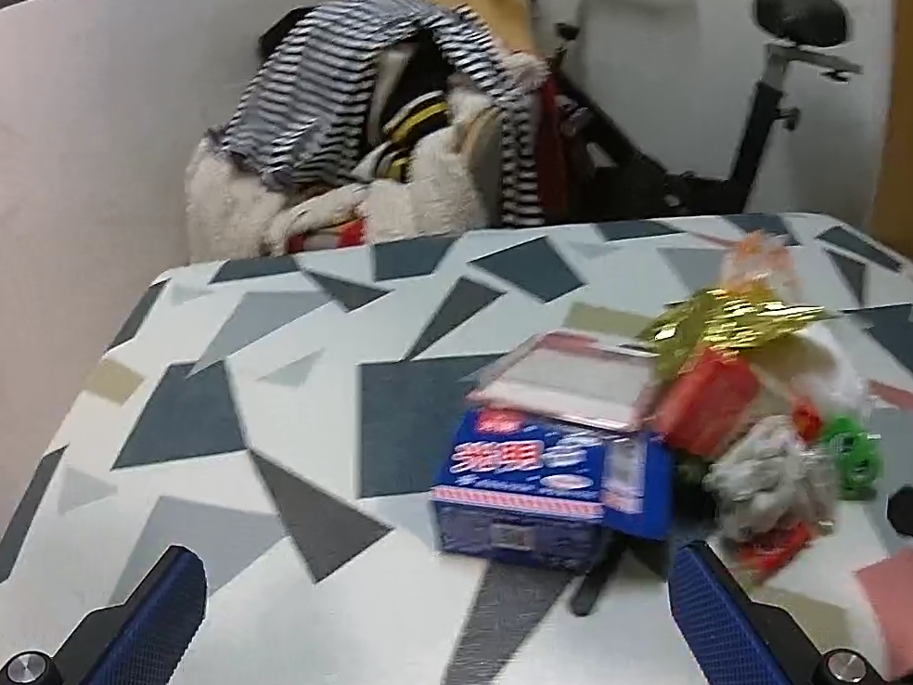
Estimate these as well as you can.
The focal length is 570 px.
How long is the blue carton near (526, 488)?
Approximately 11.8cm.
